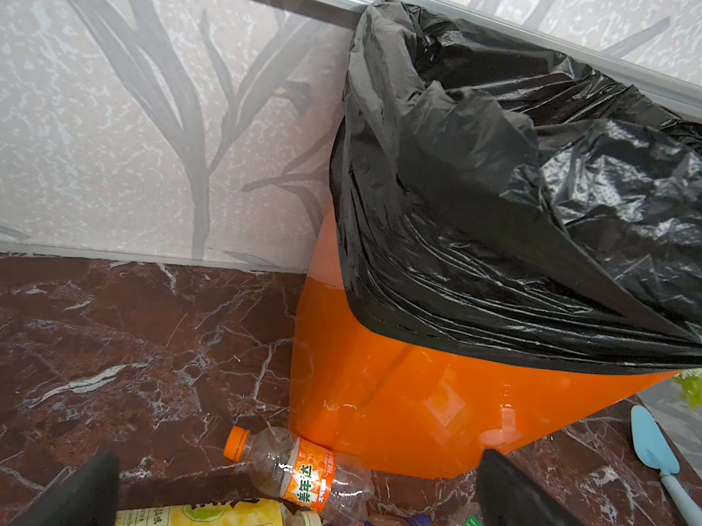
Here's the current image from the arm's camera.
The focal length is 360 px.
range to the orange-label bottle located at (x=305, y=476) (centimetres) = 36
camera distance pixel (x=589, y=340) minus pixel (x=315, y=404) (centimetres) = -12
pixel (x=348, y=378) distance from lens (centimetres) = 30
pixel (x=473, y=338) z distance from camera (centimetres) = 24
